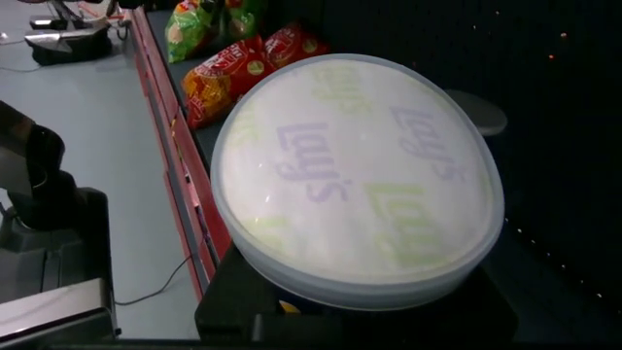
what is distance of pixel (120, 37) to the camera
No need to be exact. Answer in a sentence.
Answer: The camera is 2722 mm from pixel (120, 37).
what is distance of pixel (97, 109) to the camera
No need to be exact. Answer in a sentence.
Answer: The camera is 2024 mm from pixel (97, 109).
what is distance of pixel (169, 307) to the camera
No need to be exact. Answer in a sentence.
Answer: The camera is 1164 mm from pixel (169, 307).
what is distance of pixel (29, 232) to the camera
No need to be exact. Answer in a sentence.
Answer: The camera is 506 mm from pixel (29, 232).
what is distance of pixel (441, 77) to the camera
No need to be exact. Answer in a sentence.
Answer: The camera is 420 mm from pixel (441, 77).
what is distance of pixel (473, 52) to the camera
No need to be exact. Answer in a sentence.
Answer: The camera is 370 mm from pixel (473, 52).
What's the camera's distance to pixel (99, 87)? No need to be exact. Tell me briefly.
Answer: 2211 mm or so.
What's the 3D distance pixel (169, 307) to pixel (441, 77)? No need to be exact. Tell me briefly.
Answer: 1187 mm or so.
